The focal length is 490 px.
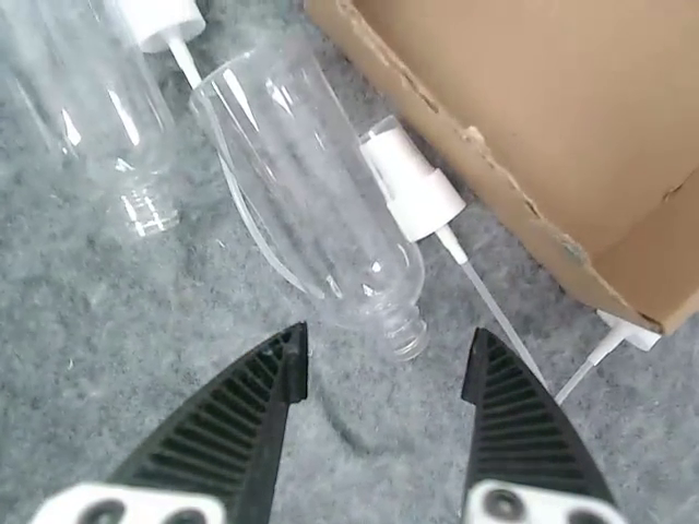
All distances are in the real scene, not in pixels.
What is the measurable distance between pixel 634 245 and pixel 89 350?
21.7 cm

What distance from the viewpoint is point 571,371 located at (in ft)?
0.689

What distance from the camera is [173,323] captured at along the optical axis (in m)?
0.193

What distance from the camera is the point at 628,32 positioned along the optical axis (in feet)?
0.644

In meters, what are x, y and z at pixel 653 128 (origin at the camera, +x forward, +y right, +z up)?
(0.201, 0.120, 0.055)

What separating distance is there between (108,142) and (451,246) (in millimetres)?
134

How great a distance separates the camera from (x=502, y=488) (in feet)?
0.249

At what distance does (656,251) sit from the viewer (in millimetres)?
181

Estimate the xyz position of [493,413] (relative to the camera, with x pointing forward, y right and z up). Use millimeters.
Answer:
(100, 27, -30)

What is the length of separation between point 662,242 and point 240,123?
0.163 meters

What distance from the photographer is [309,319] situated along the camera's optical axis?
197 millimetres

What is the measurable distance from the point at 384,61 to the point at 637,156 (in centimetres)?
12.0

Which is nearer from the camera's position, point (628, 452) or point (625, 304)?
point (625, 304)

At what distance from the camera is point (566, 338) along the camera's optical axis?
0.682 feet

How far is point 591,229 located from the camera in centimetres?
20.4

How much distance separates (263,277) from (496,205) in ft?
0.307

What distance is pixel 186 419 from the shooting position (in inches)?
3.72

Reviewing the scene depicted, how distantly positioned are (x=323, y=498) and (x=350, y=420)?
3.6 cm

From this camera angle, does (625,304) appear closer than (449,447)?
Yes

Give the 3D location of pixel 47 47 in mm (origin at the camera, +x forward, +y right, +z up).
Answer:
(176, -112, 77)
